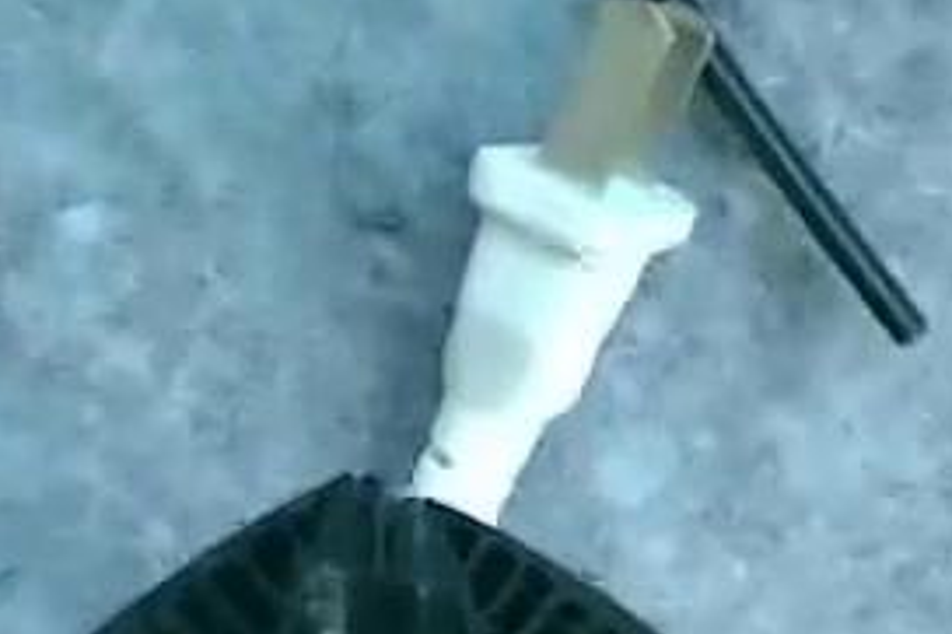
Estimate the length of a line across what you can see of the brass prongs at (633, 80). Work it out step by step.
True size ~ 1.7 cm
Opposite edges: (589, 184), (667, 4)
Size in the image = sqrt((667 - 589)**2 + (184 - 4)**2) = 196 px
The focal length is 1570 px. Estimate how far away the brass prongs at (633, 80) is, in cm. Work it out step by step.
Depth = focal length * true size / size in the image = 1570 * 1.7 / 196 = 13.6 cm
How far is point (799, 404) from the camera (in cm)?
15.1
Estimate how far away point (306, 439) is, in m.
0.150
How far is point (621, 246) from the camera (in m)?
0.134
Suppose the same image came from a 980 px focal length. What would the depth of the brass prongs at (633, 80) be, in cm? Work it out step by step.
Depth = focal length * true size / size in the image = 980 * 1.7 / 196 = 8.5 cm
